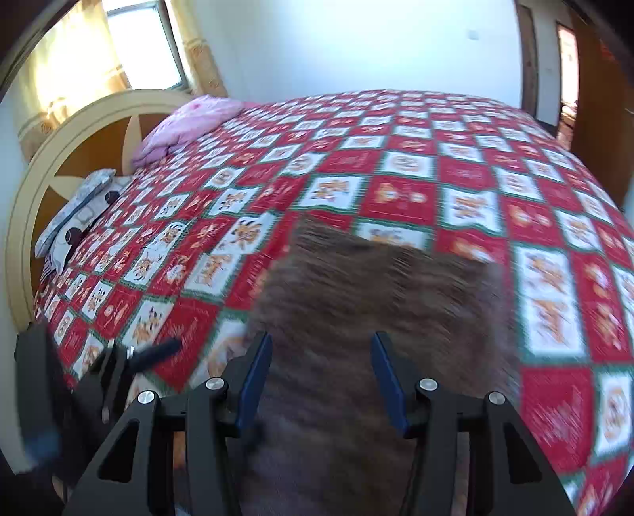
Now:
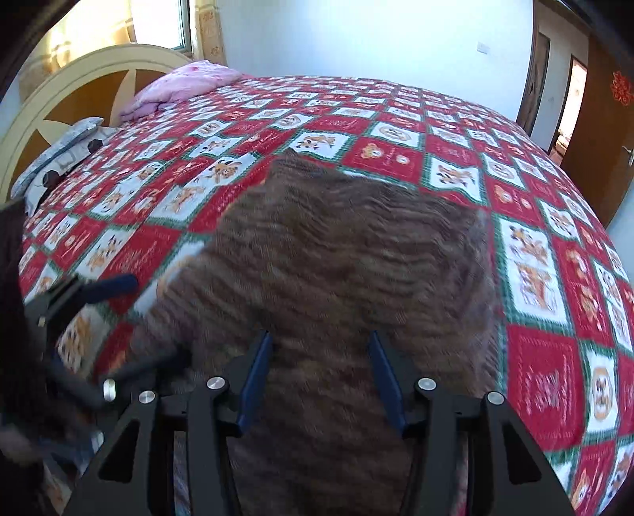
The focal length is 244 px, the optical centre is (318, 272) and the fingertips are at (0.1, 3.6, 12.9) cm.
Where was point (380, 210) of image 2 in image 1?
[399, 278]
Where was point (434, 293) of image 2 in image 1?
[447, 361]
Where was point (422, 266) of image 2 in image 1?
[437, 336]
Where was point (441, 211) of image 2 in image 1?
[457, 272]
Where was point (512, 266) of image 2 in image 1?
[528, 303]
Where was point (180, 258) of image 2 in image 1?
[223, 337]
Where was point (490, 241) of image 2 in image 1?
[505, 283]
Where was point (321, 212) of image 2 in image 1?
[344, 283]
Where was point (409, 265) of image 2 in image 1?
[425, 335]
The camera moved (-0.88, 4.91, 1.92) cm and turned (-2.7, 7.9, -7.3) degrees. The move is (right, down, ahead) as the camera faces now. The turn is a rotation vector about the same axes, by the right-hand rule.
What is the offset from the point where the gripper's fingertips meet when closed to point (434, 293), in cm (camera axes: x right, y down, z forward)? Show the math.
Same point in image 1: (447, 361)
Lens distortion: too large to triangulate
Depth by eye: about 13.1 cm
Right of the camera: about 6.8 cm
Down from the camera: about 1.2 cm
From the fingertips = (right, down, depth) - fingertips = (6.8, 1.2, 13.1) - (0.1, 3.6, 12.9) = (6.7, -2.4, 0.2) cm
Would the fingertips close on that exact spot? no
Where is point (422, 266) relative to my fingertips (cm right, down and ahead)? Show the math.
Same point in image 1: (437, 336)
Lens distortion: too large to triangulate
Depth by eye: about 14.1 cm
Right of the camera: about 6.4 cm
Down from the camera: about -0.4 cm
From the fingertips = (right, down, depth) - fingertips = (6.4, -0.4, 14.1) - (0.1, 3.6, 12.9) = (6.3, -4.0, 1.2) cm
Would the fingertips close on that exact spot? no
